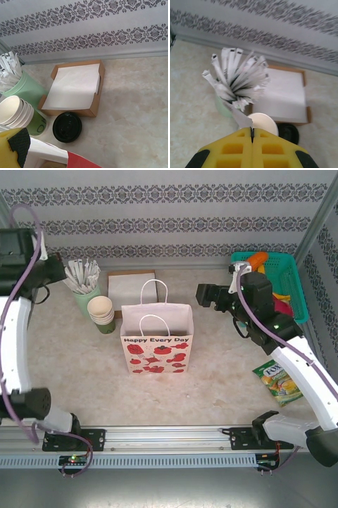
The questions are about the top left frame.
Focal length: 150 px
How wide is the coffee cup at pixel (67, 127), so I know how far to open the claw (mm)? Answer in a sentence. It's about 94 mm across.
